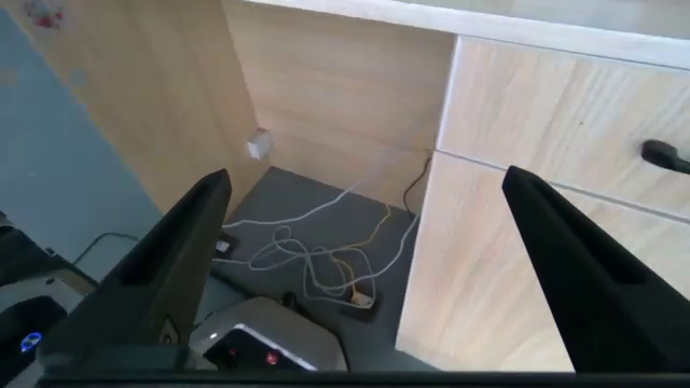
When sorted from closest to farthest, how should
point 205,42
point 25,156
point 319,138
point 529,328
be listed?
point 529,328 < point 25,156 < point 205,42 < point 319,138

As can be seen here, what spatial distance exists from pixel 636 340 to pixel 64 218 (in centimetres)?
109.8

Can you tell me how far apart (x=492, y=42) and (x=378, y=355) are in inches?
39.88

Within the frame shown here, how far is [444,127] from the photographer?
32.8 cm

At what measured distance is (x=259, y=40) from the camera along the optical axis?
1042 mm

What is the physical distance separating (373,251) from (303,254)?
252mm

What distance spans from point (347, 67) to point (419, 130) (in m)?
0.27

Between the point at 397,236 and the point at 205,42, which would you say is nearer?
the point at 205,42

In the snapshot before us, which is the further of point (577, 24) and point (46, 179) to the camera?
point (46, 179)

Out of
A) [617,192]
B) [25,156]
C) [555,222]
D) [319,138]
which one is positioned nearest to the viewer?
[555,222]

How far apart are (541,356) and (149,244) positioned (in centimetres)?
71.0

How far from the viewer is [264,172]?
150.3 cm

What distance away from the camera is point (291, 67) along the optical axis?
1.07m

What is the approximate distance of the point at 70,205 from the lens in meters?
0.87

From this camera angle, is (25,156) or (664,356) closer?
(664,356)

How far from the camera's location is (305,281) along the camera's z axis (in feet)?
4.03

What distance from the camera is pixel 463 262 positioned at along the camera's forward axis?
1.600 ft

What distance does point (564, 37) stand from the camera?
255 mm

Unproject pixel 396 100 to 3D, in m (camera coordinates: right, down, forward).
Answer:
(0.145, -0.256, 0.981)

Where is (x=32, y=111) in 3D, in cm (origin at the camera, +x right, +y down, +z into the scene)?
(-65.5, -17.2, 74.0)

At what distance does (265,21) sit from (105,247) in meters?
0.79

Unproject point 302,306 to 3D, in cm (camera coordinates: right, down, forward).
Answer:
(-13.7, 37.8, 117.8)

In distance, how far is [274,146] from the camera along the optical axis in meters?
1.42
